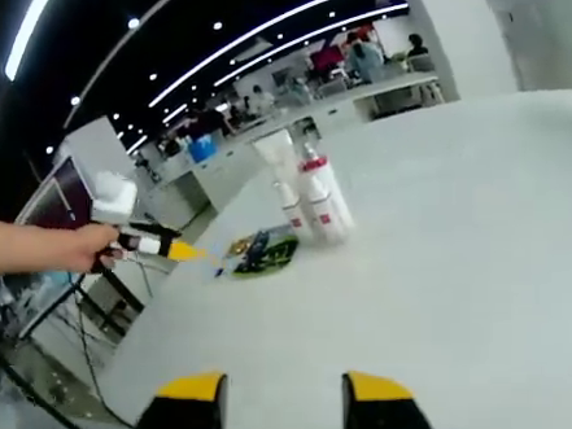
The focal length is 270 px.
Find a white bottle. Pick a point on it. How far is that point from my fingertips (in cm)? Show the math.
Where the fingertips would meet: at (303, 364), depth ≈ 12.8 cm
White bottle: at (289, 197), depth ≈ 40.5 cm
Ahead = object depth - fingertip depth = 40.5 - 12.8 = 27.7 cm
Right of the fingertips ≈ 0.3 cm
Down from the fingertips ≈ -14.1 cm
Straight-line distance = √(ahead² + right² + down²) = √(27.7² + 0.3² + (-14.1)²) = 31.1 cm
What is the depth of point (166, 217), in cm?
362.0
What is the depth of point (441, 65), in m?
1.78
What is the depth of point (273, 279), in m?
0.42
